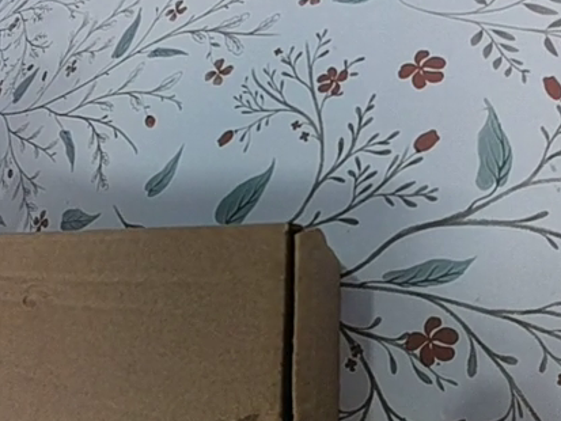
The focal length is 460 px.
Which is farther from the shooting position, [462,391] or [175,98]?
[175,98]

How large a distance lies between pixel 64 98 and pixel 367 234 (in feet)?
0.695

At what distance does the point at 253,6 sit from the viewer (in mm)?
208

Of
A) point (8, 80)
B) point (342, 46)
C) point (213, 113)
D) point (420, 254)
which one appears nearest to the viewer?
point (420, 254)

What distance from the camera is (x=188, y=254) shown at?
0.369ft

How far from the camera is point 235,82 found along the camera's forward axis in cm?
19.8

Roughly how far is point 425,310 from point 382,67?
91 millimetres

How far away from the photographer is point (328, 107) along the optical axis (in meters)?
0.173

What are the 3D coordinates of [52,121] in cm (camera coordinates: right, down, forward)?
(-14.2, -5.5, 26.1)

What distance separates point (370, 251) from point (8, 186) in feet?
0.789

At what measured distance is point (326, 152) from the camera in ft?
0.550

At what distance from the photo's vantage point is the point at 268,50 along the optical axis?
0.639 ft

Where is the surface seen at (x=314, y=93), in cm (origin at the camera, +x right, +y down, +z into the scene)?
(1.3, -4.6, 17.8)

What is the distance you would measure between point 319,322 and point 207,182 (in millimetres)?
97

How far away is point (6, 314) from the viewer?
0.129m

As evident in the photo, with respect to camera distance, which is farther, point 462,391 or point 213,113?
point 213,113

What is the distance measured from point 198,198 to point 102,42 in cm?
14.5

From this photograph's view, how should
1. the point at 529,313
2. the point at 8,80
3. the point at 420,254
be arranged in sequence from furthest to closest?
the point at 8,80
the point at 420,254
the point at 529,313

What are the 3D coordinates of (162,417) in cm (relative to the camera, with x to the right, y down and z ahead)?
(-2.9, 5.1, 10.4)

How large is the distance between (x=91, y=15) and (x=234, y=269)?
255 mm

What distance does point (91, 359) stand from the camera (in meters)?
0.114

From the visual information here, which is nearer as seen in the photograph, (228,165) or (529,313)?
(529,313)

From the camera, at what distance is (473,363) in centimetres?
12.5
